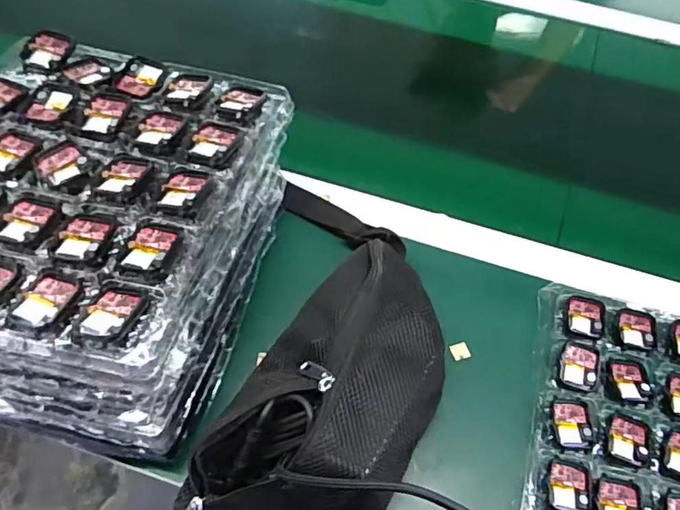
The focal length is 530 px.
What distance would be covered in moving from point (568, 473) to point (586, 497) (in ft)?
0.075

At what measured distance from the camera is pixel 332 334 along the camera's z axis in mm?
391

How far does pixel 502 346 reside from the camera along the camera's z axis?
479mm

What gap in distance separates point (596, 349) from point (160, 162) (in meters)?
0.413

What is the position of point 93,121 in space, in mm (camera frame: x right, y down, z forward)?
(-203, -108, 472)

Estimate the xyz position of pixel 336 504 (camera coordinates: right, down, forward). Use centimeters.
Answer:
(-0.2, 18.3, 36.7)

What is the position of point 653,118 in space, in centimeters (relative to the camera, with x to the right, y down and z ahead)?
(74.2, -31.9, 122.4)

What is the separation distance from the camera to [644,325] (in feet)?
1.562

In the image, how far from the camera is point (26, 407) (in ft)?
1.402

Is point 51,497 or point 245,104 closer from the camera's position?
point 245,104

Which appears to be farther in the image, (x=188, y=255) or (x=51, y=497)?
(x=51, y=497)

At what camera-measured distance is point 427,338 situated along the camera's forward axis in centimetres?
41.5

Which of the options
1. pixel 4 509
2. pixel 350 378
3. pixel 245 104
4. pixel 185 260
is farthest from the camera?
pixel 4 509

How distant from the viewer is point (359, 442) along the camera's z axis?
35.6 centimetres

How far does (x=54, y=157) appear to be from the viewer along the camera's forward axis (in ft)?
1.463

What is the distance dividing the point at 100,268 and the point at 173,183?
86mm

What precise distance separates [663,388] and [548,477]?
0.467 feet

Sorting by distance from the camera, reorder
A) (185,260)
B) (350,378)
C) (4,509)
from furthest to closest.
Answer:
1. (4,509)
2. (185,260)
3. (350,378)

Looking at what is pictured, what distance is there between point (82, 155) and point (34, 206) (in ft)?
0.179

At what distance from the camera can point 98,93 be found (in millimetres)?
491

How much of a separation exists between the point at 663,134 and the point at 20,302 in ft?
4.335

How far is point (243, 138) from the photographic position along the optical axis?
469mm

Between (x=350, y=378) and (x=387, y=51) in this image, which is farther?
(x=387, y=51)
